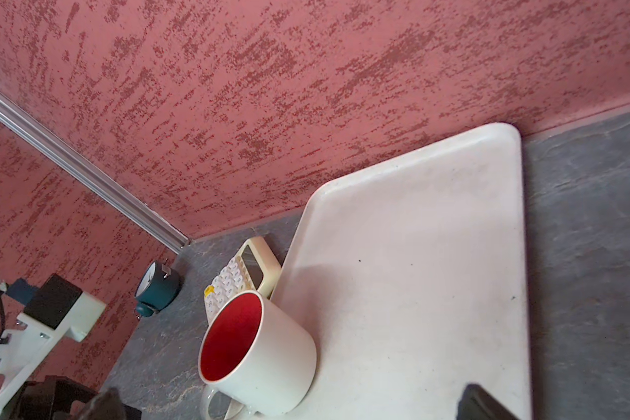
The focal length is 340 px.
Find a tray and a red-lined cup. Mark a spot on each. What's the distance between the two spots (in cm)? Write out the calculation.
Tray: at (404, 288), depth ≈ 30.9 cm
Red-lined cup: at (256, 364), depth ≈ 28.0 cm
Gap in the image plane ≈ 14.2 cm
Depth gap = 30.9 - 28.0 = 2.9 cm
Total distance = √(gap in the image plane² + depth gap²) = √(14.2² + 2.9²) = 14.5 cm
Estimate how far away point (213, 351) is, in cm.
33.2
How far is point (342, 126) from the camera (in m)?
0.42
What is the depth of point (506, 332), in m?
0.23
